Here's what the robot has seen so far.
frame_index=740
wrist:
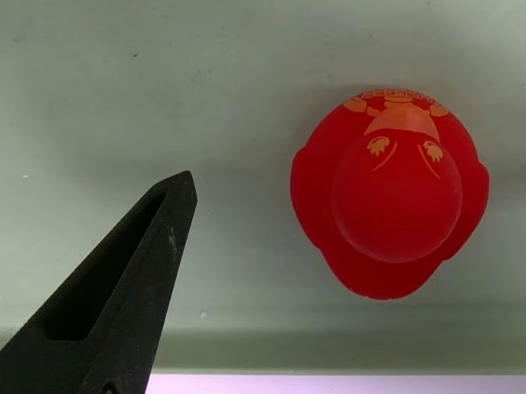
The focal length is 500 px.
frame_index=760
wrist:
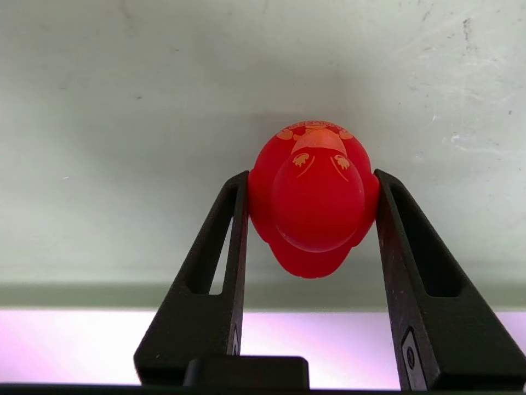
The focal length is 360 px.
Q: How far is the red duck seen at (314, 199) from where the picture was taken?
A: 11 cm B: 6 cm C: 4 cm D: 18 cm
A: A
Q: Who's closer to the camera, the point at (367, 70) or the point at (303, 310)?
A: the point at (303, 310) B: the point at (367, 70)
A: B
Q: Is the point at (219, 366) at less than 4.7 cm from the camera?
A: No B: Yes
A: A
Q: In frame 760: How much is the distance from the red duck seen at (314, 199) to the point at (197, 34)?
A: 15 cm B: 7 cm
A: B
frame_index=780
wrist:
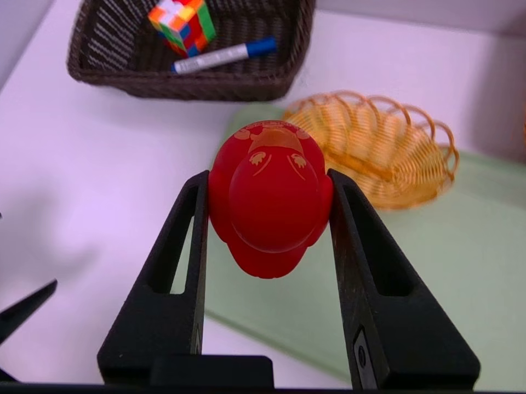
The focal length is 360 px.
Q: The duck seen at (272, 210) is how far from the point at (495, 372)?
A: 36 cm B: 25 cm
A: A
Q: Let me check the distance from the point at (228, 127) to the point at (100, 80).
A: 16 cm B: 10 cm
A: A
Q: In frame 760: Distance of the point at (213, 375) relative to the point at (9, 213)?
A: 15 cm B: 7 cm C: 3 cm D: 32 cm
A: A
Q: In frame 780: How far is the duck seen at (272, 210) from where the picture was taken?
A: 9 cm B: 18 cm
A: A
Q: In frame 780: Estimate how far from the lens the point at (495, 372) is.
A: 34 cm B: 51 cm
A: A
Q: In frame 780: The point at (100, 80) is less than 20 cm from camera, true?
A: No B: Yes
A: A
